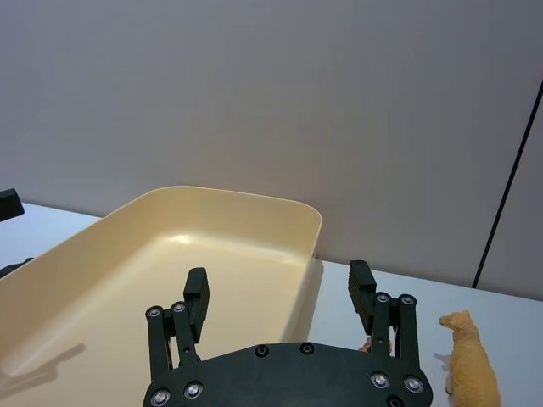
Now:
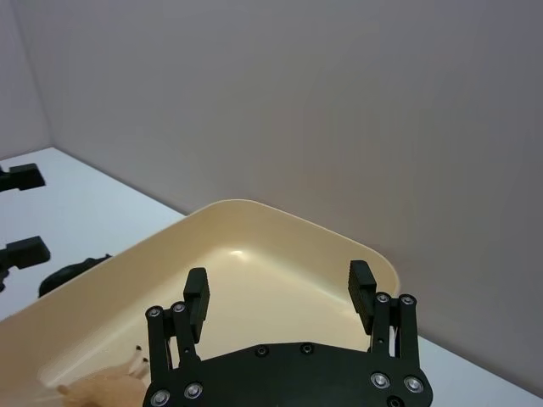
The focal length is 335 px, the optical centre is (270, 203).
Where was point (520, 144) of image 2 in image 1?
[376, 93]
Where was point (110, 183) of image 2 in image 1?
hidden
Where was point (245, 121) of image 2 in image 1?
[169, 113]
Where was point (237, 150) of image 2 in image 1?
[164, 142]
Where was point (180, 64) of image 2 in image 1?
[98, 70]
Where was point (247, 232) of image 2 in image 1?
[183, 216]
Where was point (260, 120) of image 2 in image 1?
[183, 110]
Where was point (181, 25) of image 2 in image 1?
[97, 35]
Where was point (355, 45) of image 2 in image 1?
[256, 37]
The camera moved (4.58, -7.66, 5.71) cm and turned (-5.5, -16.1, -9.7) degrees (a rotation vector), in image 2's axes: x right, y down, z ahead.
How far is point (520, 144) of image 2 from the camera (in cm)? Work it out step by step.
Same point in image 1: (376, 93)
Lens distortion: small
With the camera's turn undone = (376, 93) rotated by (5.5, 16.1, 9.7) degrees = (525, 68)
Disparity in y = 68 - 144 = -76 px
Pixels from centre = 68 - 203 = -135 px
Depth = (focal length · move down - pixels from centre · move ahead) / disparity = (335 · (-7.66) - (-135) · 5.71) / (-76) = (-2566.1 - (-770.85)) / (-76) = -1795.25 / (-76) = 23.6 cm
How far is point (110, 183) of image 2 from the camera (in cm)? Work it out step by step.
Same point in image 1: hidden, so can't triangulate
Depth ≈ 60.8 cm
